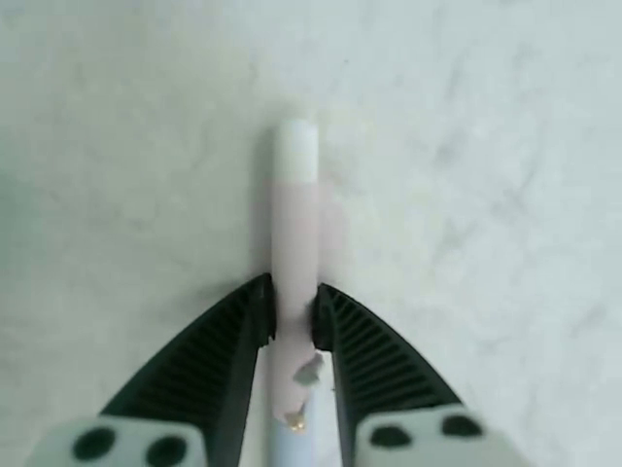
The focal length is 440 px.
How far away does the thin white pen at (x=293, y=195) sit from the point where this was shot (centimeters)?

12.1 cm.

So how far away from us is pixel (x=200, y=198) in this picture (centimeters)?

12.1 cm.

What distance separates pixel (x=365, y=374) from the camera (centimeters)?

9.5 cm.

Can you measure pixel (x=200, y=198) to pixel (x=365, y=374) (centimeters)?

6.4 cm.

